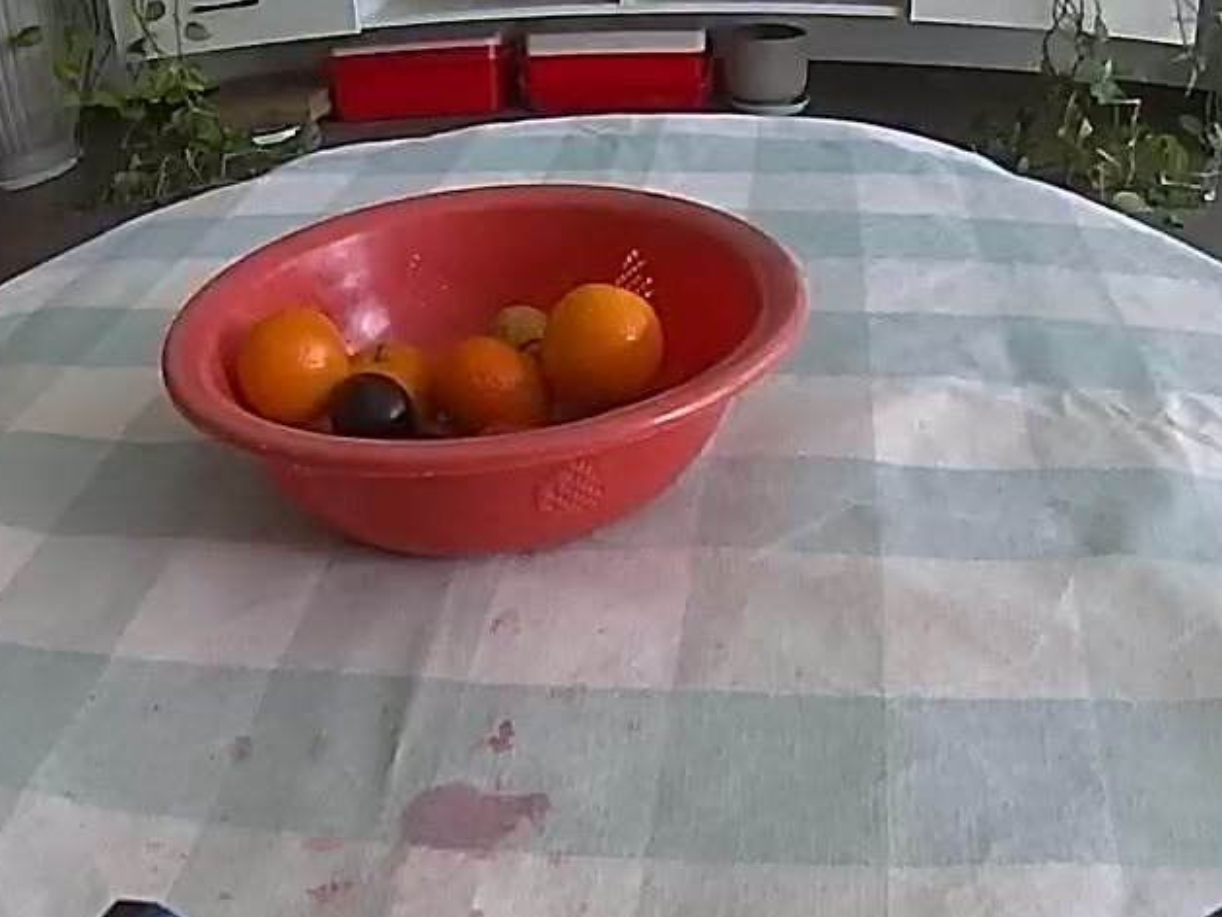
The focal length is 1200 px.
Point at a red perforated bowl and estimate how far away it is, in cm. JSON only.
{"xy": [420, 269], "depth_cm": 42.5}
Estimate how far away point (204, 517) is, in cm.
36.4
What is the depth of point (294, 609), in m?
0.33
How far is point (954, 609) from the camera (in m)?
0.32
